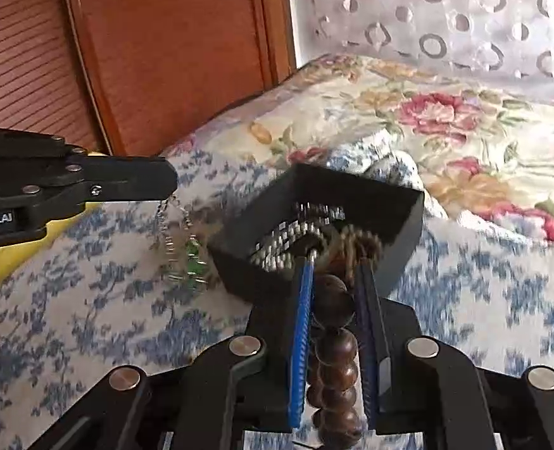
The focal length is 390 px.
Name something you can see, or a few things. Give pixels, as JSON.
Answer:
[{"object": "dark bead bracelet", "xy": [333, 343]}]

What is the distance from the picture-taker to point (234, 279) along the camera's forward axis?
0.31 m

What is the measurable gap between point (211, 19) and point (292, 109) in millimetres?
412

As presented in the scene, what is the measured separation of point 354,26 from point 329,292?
2307 mm

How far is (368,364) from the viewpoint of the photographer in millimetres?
78

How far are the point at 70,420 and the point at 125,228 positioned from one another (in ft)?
1.28

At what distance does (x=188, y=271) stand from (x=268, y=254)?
0.08 meters

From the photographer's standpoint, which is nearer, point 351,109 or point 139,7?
point 139,7

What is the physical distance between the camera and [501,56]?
1642mm

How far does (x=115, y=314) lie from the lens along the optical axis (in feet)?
1.08

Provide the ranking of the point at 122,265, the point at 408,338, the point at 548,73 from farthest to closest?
the point at 548,73 → the point at 122,265 → the point at 408,338

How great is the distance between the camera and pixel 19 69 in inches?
28.90

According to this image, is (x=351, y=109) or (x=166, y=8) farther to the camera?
(x=351, y=109)

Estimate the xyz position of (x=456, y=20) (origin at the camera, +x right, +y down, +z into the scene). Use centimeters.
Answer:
(91.8, -105.9, 167.3)

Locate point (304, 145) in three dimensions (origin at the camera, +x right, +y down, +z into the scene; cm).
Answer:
(7.3, -21.7, 104.7)

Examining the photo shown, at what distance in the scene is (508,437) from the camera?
0.06 m

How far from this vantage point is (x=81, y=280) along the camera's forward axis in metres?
0.37

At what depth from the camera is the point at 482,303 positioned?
271mm
